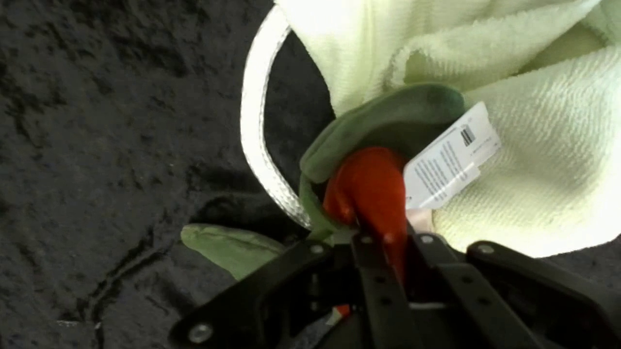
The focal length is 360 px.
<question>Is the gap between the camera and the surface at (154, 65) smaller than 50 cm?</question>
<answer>yes</answer>
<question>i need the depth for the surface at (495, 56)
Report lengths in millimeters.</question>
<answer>Roughly 162 mm.</answer>
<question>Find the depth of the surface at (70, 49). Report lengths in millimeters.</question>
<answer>205 mm from the camera.</answer>
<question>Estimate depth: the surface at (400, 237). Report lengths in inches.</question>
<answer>Depth: 5.2 in.</answer>
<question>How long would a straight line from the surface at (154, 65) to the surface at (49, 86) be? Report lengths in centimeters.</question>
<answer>About 6.8 cm, straight-line.</answer>
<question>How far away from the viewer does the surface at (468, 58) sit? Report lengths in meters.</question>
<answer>The camera is 0.165 m from the surface at (468, 58).</answer>
